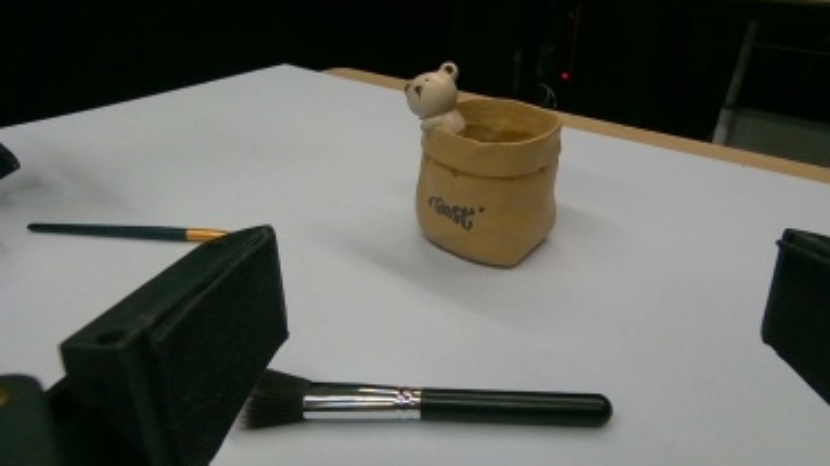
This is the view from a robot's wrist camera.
The pot @ (x=487, y=184) is how far from the camera? Measure in centimeters. Answer: 25.5 cm
The makeup brush @ (x=453, y=403) is how far from the camera? Measure in centimeters. Answer: 18.6 cm
The thin brush @ (x=125, y=231) is how far from the camera? Measure in centimeters. Answer: 30.6 cm
The pot @ (x=487, y=184) — how wide is it in reality? Measure in centimeters. Answer: 7.5 cm
